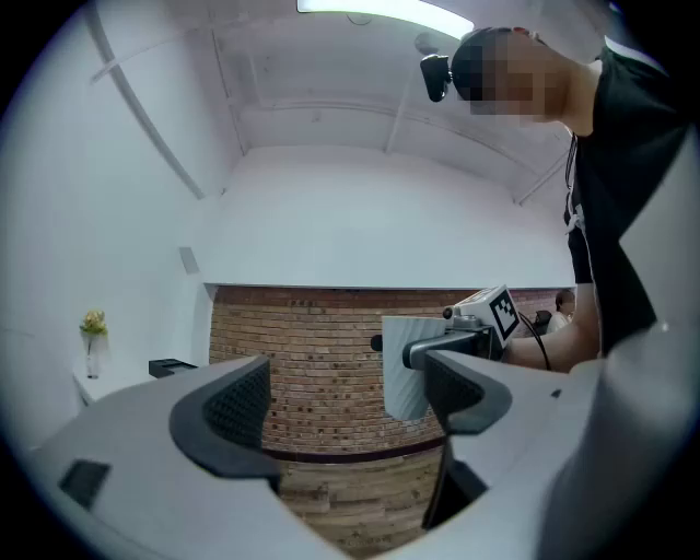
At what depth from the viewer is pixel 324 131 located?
1474mm

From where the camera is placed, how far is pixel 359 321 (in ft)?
4.186

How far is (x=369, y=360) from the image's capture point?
1191 millimetres

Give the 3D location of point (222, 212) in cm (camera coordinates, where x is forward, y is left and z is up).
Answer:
(126.3, 118.7, 62.4)

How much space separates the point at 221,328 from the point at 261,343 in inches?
15.50

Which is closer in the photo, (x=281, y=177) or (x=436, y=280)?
(x=436, y=280)

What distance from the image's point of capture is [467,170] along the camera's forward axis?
1813 mm

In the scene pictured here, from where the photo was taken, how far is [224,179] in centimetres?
129.3

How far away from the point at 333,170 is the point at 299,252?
0.986 metres

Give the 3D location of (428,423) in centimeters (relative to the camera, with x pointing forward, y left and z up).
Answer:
(105.0, -66.6, -122.7)

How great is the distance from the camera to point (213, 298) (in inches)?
47.09

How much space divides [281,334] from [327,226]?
0.928 metres

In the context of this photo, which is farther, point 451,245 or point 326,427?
point 451,245

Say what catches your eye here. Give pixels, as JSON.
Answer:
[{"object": "cup", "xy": [399, 372]}]

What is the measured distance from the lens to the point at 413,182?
1.586 meters

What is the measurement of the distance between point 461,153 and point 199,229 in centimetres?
297.9

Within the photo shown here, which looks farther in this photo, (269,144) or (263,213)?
(269,144)

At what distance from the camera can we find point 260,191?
4.463 feet
